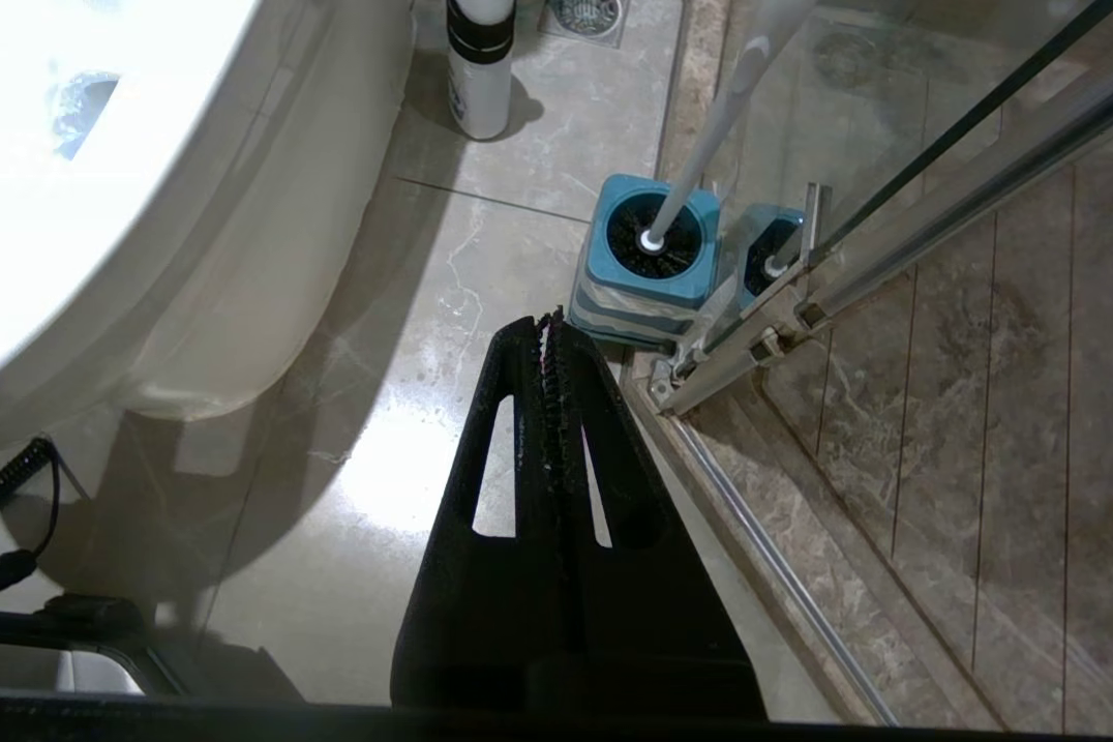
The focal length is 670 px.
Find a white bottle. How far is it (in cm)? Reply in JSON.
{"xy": [481, 63], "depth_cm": 61.4}
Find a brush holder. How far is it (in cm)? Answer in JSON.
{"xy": [653, 247], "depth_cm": 53.5}
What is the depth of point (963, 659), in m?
0.575
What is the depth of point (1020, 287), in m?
0.672
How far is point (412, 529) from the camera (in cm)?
61.6
